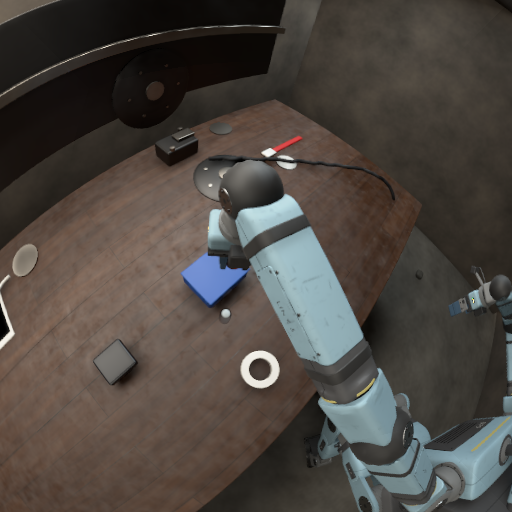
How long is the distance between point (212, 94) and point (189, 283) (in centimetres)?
165.8

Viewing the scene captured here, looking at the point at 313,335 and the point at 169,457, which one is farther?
the point at 169,457

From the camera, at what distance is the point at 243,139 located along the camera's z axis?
49.60 inches

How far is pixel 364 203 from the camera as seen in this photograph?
3.912 ft

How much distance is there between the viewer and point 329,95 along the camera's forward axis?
2157mm

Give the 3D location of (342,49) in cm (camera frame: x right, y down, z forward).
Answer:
(83.6, -199.5, 169.8)

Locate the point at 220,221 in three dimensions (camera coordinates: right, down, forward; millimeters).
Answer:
(-48, -47, 329)

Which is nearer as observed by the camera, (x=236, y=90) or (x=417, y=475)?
(x=417, y=475)

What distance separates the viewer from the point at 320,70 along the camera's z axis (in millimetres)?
2011

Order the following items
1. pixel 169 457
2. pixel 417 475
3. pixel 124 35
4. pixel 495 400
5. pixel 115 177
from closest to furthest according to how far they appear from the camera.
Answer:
pixel 417 475, pixel 169 457, pixel 124 35, pixel 115 177, pixel 495 400

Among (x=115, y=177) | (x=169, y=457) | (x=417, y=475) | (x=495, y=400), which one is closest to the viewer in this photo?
(x=417, y=475)

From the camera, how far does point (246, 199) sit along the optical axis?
10.01 inches

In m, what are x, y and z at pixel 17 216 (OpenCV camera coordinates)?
(-1.483, -0.246, 1.014)

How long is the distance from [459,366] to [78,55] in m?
3.40

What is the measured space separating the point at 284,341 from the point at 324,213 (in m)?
0.61

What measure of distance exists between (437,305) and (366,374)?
94.01 inches

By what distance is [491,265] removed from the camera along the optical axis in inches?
72.56

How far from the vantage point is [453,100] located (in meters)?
1.33

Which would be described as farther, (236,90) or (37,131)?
(236,90)

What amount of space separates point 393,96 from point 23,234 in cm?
286.5

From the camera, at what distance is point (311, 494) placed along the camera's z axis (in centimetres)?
104.8

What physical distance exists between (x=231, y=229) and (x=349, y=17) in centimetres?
258.7

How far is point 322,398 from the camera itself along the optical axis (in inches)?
10.39
